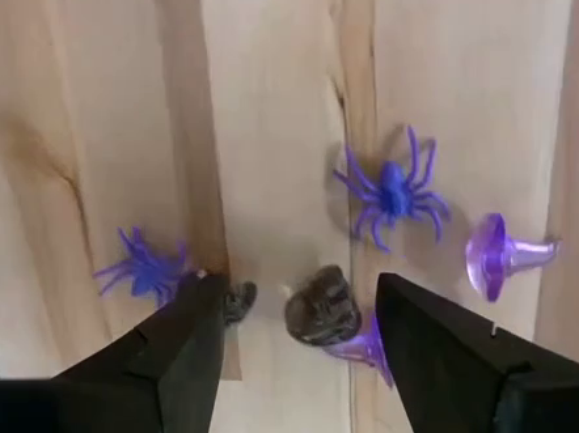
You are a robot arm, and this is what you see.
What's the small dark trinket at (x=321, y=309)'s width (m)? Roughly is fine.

0.02 m wide.

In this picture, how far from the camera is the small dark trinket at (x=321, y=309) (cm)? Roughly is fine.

Looks like 12 cm.

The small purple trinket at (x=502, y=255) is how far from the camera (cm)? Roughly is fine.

The depth is 11 cm.

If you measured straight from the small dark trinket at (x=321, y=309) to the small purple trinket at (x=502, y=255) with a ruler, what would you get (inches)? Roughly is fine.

Straight line: 2 in.

